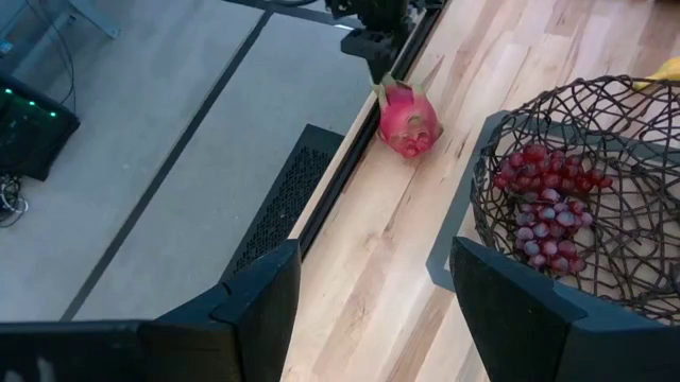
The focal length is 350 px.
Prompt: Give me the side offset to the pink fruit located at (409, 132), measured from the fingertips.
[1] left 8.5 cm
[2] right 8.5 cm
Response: [2]

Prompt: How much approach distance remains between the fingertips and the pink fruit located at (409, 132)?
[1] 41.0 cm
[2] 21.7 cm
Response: [1]

